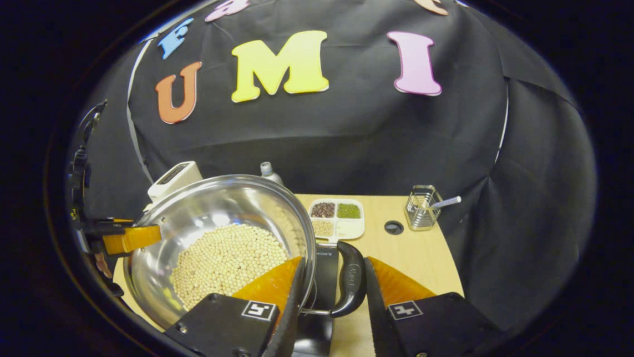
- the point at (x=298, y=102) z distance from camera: 22.3 inches
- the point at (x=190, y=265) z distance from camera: 6.7 inches
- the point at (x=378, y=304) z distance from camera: 2.5 inches
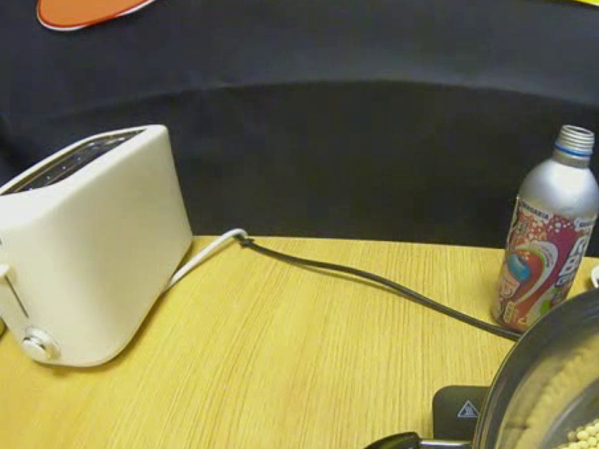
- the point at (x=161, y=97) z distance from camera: 20.8 inches
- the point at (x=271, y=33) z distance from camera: 18.7 inches
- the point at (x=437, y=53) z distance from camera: 17.8 inches
